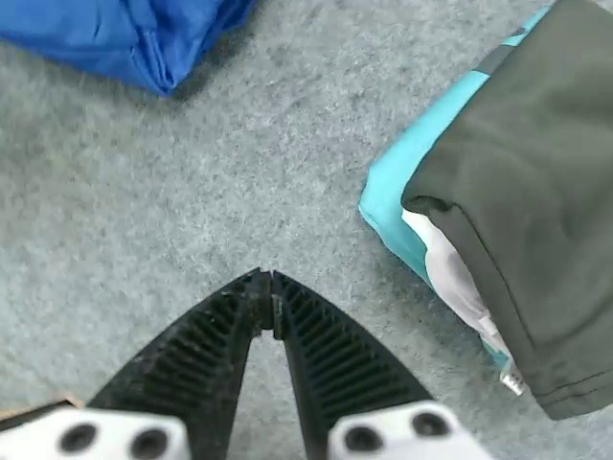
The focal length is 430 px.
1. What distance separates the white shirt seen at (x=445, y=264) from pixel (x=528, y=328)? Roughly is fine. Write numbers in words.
Five centimetres
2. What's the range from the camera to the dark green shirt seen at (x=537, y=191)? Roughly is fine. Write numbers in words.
Eighteen centimetres
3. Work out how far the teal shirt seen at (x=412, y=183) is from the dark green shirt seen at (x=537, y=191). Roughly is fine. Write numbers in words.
Five centimetres
